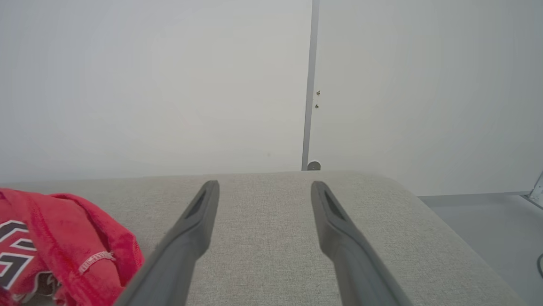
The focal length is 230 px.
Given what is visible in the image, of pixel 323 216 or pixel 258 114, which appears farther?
pixel 258 114

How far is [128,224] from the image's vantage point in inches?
12.67

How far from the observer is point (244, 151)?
0.658m

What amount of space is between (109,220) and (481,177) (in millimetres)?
1062

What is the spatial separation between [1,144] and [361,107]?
3.233 ft

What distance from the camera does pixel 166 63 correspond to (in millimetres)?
536

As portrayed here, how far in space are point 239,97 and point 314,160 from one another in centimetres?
30.3

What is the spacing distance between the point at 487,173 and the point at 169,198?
100.5 cm

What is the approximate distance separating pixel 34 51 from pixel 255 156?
22.88 inches

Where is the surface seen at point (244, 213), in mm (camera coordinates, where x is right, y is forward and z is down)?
(-41, 354, 91)

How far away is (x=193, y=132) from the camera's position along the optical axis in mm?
617

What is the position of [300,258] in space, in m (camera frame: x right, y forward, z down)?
(0.034, 0.287, 0.127)

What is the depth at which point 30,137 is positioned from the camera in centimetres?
56.7

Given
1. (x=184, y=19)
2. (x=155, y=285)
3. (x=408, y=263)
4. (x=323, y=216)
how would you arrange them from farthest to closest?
(x=184, y=19) > (x=408, y=263) > (x=323, y=216) > (x=155, y=285)

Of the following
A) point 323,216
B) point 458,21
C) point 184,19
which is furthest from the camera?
point 458,21

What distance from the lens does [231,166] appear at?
2.210 ft

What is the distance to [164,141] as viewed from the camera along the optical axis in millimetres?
618

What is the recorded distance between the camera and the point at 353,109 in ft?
2.189

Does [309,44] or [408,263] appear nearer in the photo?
[408,263]

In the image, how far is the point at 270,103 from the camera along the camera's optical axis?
1.989ft

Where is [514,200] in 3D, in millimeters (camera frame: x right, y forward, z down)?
(953, 915, 187)

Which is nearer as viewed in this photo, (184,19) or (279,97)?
(184,19)

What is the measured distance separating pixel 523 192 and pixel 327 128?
0.819 m
